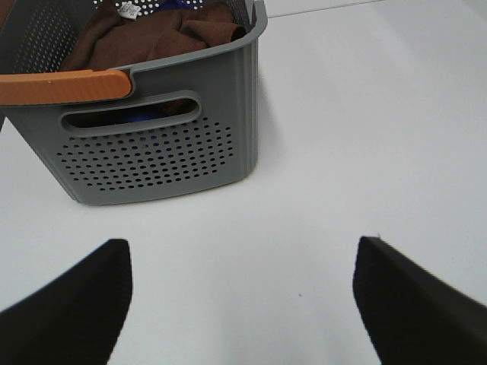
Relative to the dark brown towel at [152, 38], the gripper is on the right.
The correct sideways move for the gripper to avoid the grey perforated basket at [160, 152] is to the right.
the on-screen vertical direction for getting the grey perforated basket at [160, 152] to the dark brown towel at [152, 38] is up
